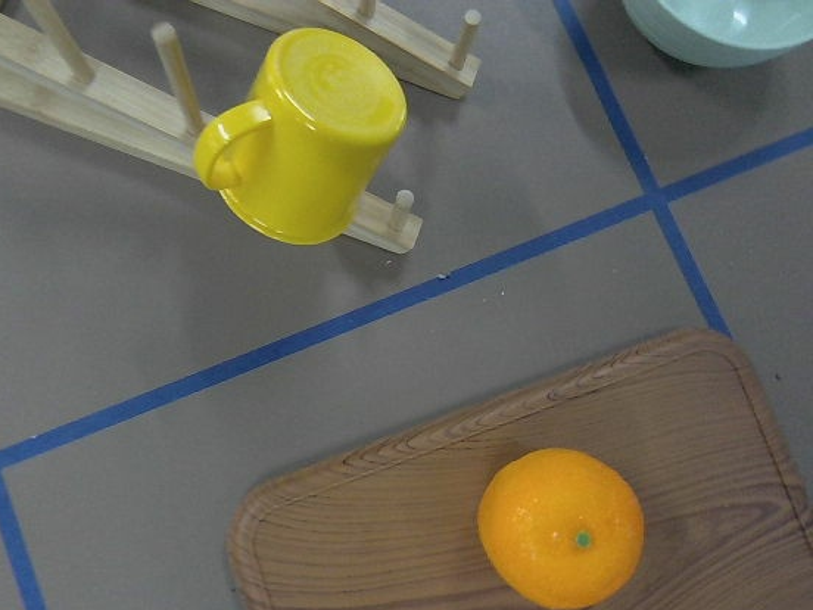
> I'd like the distance from the camera to the orange.
30.5cm or so.
> Quick check: width of the orange?
Best guess: 7.3cm.
